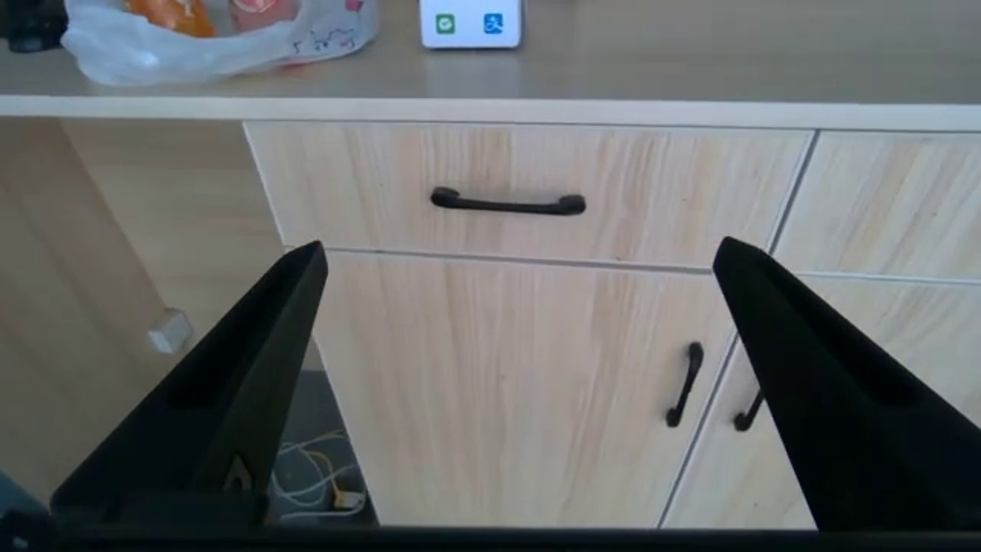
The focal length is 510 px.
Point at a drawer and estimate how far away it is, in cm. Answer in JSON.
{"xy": [679, 189], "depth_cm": 41.6}
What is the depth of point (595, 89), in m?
0.396
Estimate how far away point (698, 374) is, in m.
0.560
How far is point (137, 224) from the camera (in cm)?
109.2
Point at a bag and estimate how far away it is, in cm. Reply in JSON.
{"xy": [127, 52], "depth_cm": 35.2}
